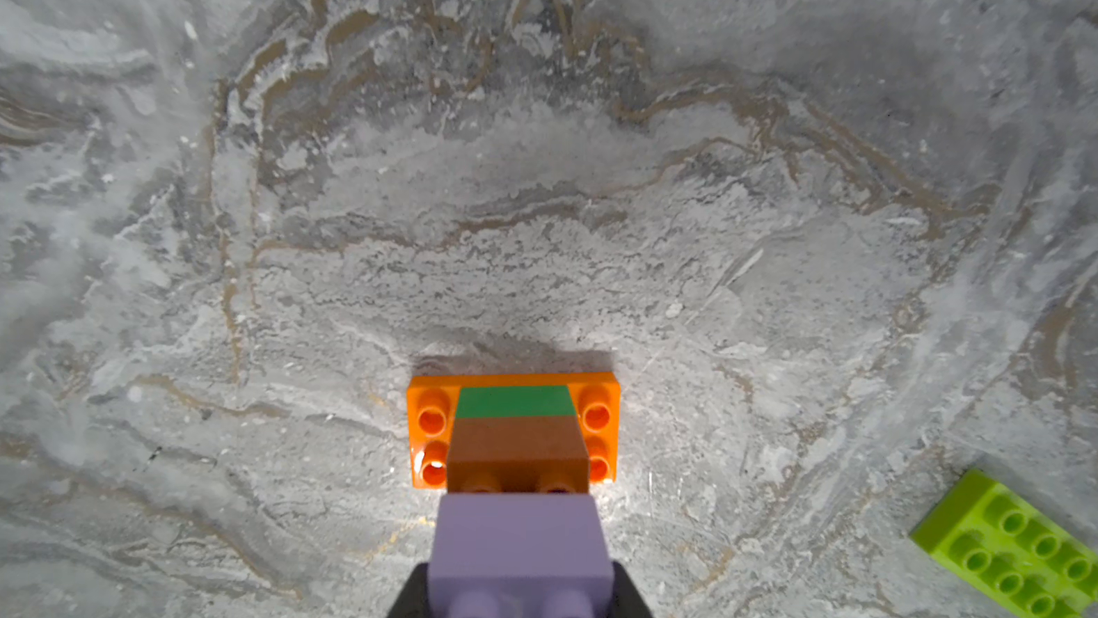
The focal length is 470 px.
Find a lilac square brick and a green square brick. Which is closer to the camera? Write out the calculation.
Lilac square brick: pixel (522, 566), depth ≈ 7.9 cm
Green square brick: pixel (985, 534), depth ≈ 15.7 cm
Compare the depths: 7.9 < 15.7
Answer: lilac square brick
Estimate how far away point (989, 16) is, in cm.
12.9
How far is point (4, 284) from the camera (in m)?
0.13
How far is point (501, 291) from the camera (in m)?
0.14
